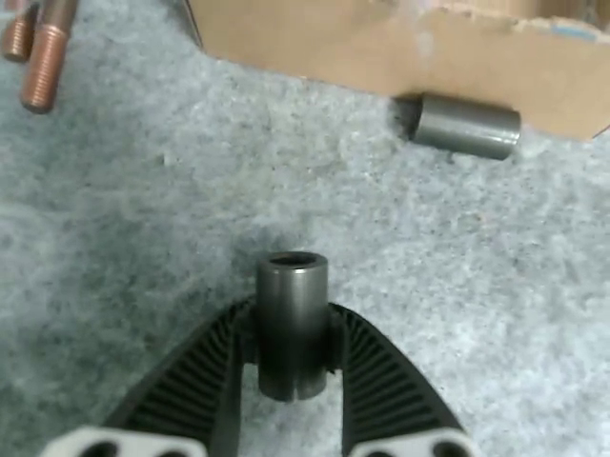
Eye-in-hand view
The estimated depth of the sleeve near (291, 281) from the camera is 4.2 inches.
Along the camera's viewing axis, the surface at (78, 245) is 5.6 inches out.
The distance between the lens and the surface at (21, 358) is 5.2 inches.
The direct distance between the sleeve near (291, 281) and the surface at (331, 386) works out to 1.9 inches.
